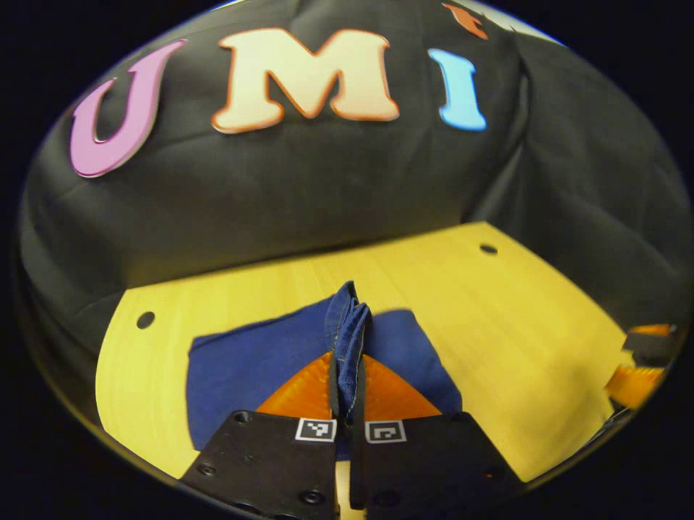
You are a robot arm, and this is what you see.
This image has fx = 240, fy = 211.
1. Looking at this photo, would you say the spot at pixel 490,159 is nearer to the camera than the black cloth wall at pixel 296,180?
No
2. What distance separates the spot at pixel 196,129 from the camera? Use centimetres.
Around 23.8 cm
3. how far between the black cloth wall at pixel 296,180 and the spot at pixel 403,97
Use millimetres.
Around 259 mm
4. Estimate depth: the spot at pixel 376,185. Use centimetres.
Around 40.6 cm
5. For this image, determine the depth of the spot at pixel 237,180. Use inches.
Around 12.4 in
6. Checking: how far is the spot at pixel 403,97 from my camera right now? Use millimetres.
Around 300 mm
